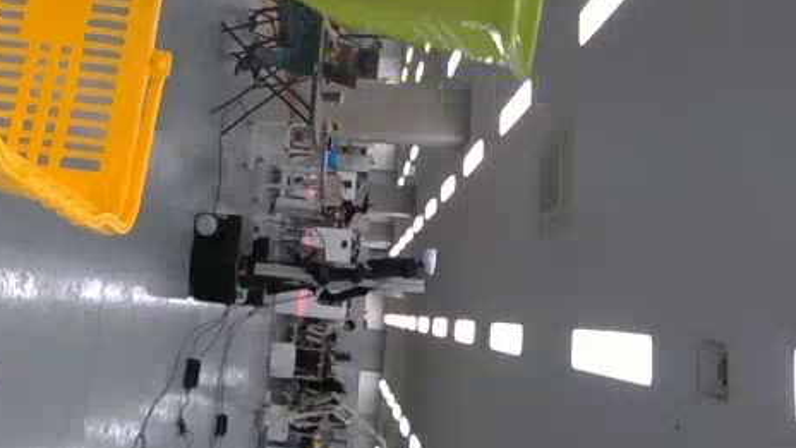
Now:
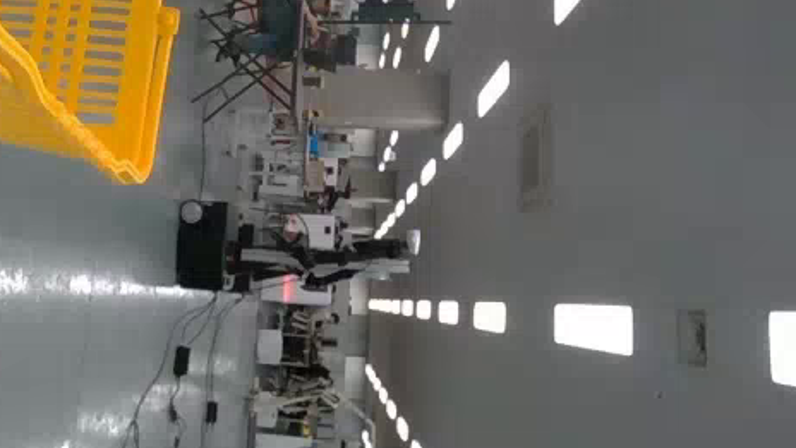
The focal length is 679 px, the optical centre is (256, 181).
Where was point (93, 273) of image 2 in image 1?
[104, 284]
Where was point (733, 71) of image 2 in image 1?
[761, 99]
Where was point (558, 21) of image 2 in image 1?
[583, 41]
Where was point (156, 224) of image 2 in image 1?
[170, 236]
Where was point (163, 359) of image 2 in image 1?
[173, 371]
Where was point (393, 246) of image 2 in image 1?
[408, 265]
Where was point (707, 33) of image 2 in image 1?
[735, 59]
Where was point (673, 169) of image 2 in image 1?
[696, 196]
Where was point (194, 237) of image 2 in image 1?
[208, 250]
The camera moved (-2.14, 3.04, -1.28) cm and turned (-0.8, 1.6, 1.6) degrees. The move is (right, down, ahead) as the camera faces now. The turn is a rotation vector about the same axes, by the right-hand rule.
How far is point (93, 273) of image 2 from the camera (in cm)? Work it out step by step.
Match in image 1: (104, 284)
Lens distortion: small
Without the rotation = (104, 284) rotated by (0.8, -1.6, -1.6) degrees = (87, 279)
Parallax in x = 87 - 93 = -6 px, too small to triangulate
Depth by eye ≈ 297.8 cm
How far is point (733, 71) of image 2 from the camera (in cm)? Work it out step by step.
Match in image 1: (761, 99)
Lens distortion: small
Without the rotation = (761, 99) rotated by (0.8, -1.6, -1.6) degrees = (731, 78)
Parallax in y = 78 - 71 = 7 px, too small to triangulate
Depth by eye ≈ 290.6 cm
